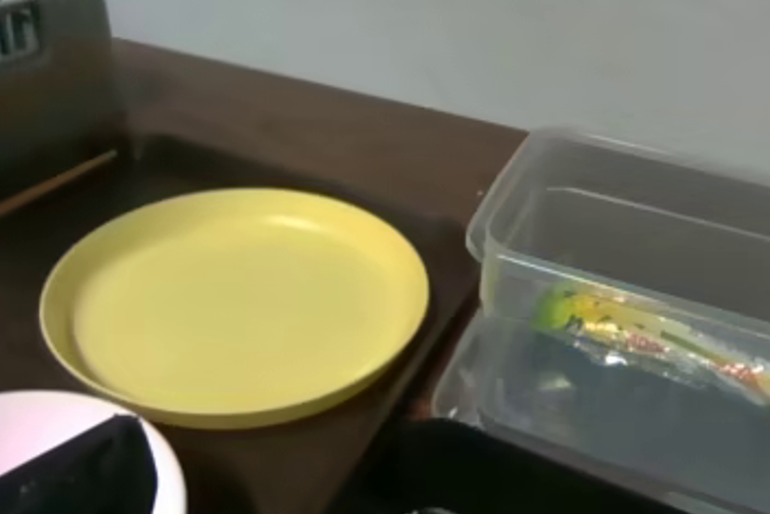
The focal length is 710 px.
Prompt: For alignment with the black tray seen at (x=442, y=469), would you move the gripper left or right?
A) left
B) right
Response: A

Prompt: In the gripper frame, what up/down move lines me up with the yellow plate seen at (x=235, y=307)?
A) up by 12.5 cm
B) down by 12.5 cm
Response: B

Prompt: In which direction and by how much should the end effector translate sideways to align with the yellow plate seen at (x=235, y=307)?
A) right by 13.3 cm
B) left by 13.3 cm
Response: B

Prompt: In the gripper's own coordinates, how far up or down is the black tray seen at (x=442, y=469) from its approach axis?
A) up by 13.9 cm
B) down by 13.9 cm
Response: B

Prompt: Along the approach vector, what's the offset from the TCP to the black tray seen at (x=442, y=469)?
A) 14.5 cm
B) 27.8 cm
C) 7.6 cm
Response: A

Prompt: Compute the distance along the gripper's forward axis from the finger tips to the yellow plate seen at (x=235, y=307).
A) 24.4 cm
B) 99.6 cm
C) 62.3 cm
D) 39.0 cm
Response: A

